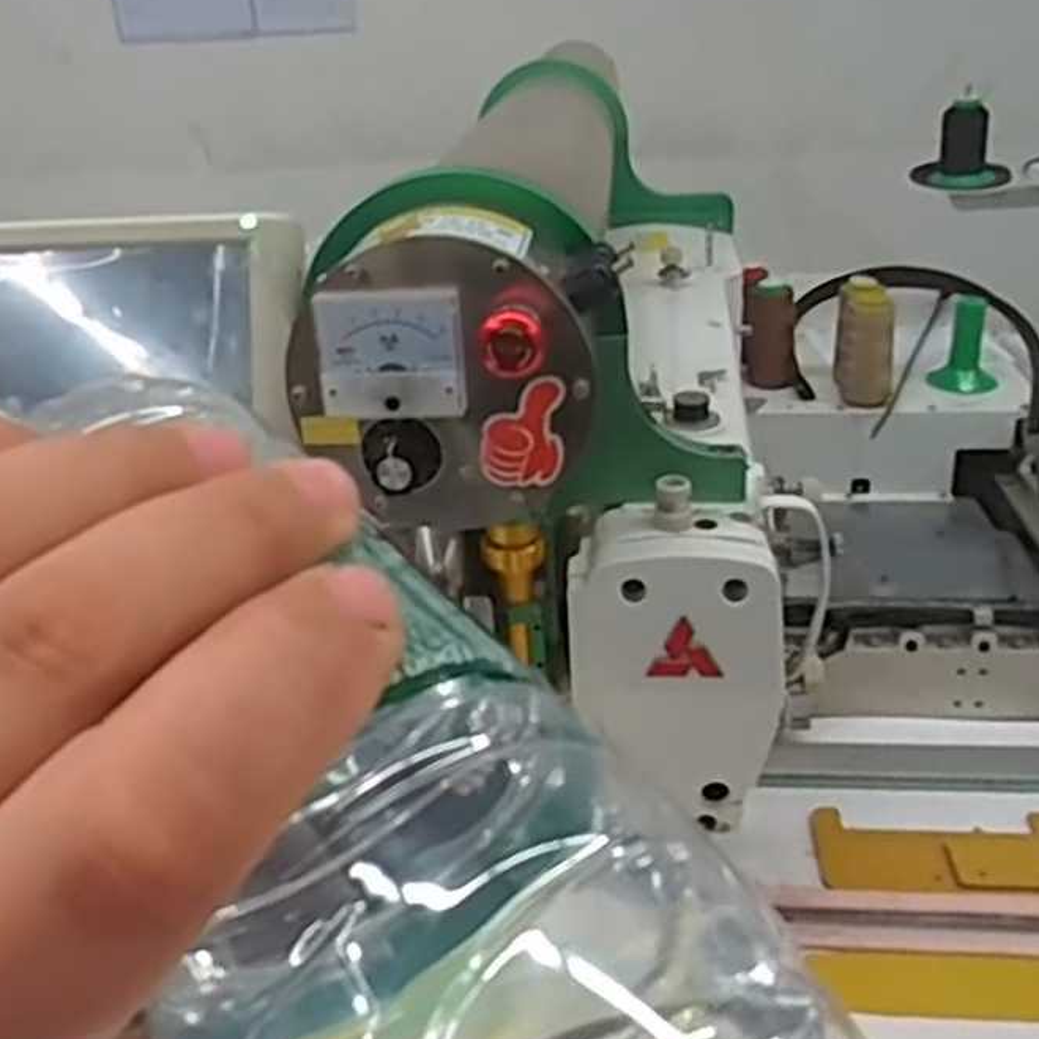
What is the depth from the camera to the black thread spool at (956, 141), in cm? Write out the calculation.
Edge pixels: (968, 90), (968, 193)
Actual span parallel to the image plane ≈ 11.8 cm
Span in the image = 193 - 90 = 103 px
Focal length ≈ 1060 px
Distance from the camera = focal length * actual span / span in the image = 1060 * 11.8 / 103 = 121.4 cm
